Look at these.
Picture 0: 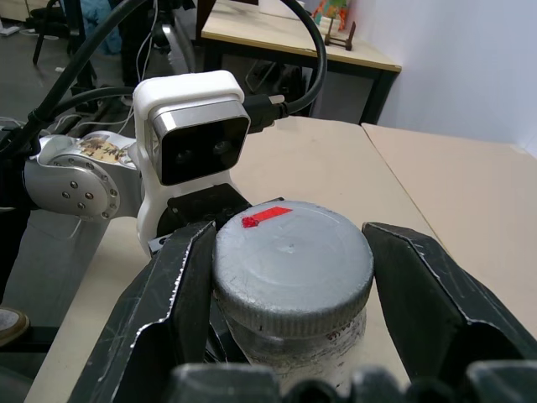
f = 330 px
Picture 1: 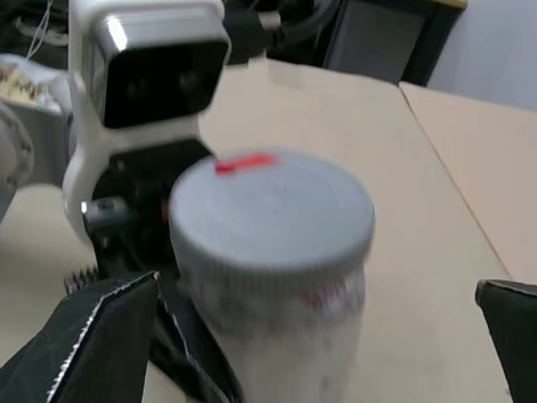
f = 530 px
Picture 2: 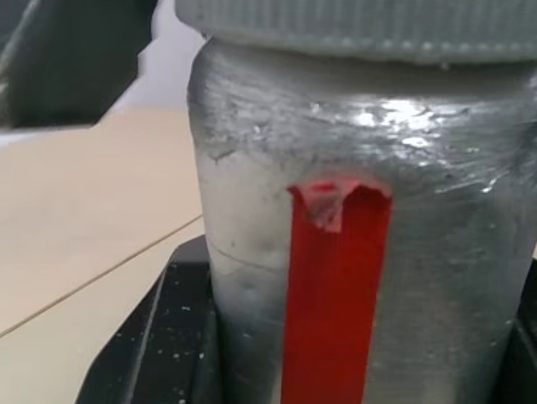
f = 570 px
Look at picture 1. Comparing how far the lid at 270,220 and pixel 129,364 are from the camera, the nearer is pixel 129,364.
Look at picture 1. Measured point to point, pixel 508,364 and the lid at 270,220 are 6.9cm apart.
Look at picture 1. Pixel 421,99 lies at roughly 74.6cm from the camera.
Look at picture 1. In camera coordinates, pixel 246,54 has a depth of 20.8cm.
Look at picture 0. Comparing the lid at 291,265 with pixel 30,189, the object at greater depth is pixel 30,189.
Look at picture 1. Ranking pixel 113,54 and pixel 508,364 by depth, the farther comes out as pixel 113,54.
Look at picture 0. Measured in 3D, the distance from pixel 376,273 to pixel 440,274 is 2.6cm.
